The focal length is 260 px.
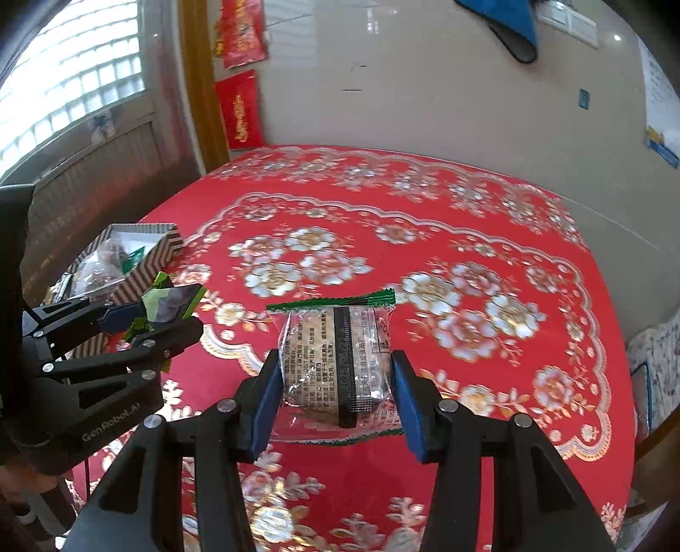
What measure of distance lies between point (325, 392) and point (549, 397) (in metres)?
0.20

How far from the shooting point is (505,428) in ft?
0.20

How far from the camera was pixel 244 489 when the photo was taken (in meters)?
0.13

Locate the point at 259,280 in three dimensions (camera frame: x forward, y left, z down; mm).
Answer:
(273, 84, -7)

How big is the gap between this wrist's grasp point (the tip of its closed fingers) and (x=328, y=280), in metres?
0.14

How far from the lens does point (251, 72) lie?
52.3 centimetres

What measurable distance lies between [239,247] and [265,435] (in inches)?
11.09

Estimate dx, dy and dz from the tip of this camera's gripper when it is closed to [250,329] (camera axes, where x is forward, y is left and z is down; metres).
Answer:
(0.099, 0.080, 0.003)

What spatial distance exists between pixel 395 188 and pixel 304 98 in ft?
1.32

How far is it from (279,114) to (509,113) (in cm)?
59.3

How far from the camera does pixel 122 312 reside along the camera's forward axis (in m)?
0.13

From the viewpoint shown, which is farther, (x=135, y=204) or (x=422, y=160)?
(x=135, y=204)

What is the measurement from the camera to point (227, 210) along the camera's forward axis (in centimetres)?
39.4

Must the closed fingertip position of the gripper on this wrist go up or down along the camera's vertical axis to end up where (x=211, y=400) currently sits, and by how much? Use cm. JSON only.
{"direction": "down", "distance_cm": 5.5}

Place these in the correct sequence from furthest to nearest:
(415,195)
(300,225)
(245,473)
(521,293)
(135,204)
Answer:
(135,204) > (415,195) > (300,225) > (521,293) > (245,473)

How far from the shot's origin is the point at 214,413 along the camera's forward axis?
66mm

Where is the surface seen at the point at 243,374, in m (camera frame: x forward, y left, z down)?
(0.197, 0.076, 0.072)

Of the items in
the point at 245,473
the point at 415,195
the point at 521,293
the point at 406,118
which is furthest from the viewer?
the point at 406,118

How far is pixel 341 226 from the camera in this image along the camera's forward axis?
337mm

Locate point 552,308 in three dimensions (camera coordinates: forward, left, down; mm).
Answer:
(217, -239, 24)

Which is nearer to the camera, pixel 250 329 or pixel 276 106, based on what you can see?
pixel 250 329

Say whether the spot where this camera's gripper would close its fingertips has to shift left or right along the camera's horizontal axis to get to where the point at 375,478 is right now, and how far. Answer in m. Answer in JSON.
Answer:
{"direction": "right", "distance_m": 0.024}

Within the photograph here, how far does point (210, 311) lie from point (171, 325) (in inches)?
4.61

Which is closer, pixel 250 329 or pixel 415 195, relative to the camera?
pixel 250 329

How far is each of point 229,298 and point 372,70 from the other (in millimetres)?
578

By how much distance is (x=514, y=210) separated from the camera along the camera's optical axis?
0.36 m

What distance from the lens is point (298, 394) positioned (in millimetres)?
94
